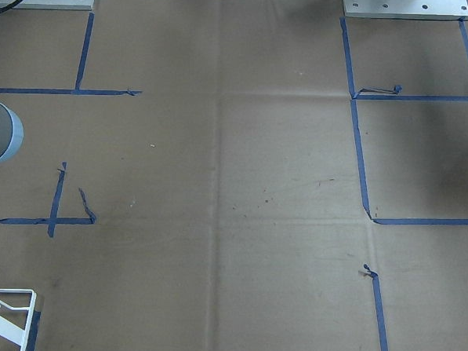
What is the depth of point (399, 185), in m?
0.903
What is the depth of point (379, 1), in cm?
108.8
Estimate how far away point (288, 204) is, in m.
0.873
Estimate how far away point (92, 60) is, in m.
0.995
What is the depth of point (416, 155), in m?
0.936
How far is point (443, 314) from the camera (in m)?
0.799
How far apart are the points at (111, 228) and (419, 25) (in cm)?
69.8
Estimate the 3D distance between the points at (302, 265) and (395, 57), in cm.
44.6
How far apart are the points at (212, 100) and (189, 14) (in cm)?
20.5
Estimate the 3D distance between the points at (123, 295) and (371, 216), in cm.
39.8
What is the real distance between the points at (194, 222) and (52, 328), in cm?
24.8
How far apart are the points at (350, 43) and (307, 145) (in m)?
0.242
